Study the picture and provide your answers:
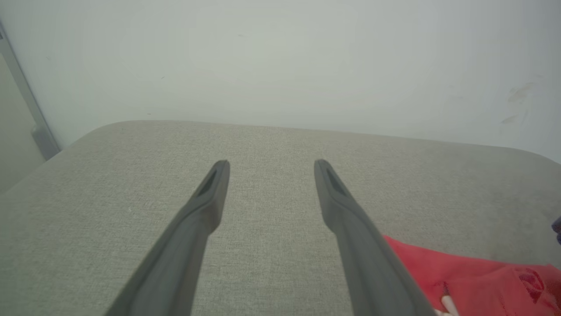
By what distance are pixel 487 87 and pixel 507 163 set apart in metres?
0.305

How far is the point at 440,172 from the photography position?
36.6cm

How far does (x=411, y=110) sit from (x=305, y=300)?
0.637m

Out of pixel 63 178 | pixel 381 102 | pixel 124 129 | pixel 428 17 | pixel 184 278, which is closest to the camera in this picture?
pixel 184 278

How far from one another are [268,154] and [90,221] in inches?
9.83

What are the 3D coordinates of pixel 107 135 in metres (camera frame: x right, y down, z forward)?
(-0.328, -0.028, 0.405)

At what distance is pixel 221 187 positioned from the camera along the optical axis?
0.087 m

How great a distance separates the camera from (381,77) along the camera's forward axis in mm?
585

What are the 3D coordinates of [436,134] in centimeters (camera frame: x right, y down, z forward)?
(50.9, -4.8, 68.5)

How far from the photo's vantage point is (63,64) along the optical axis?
56.2 centimetres

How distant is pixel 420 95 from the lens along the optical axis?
0.615 meters

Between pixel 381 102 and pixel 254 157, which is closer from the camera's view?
pixel 254 157

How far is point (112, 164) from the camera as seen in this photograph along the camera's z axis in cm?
32.3

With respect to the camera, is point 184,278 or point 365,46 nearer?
point 184,278

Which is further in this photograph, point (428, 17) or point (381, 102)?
point (381, 102)

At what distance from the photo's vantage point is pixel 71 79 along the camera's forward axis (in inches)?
23.00

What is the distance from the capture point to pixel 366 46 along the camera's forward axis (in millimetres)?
542

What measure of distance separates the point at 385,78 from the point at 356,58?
0.104m

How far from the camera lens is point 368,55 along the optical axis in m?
0.554

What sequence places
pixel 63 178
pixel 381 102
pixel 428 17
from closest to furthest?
pixel 63 178 → pixel 428 17 → pixel 381 102

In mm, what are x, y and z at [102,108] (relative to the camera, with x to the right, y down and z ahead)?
(-530, -124, 634)

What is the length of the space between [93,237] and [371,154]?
0.419m

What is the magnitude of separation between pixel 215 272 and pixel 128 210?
0.138 metres
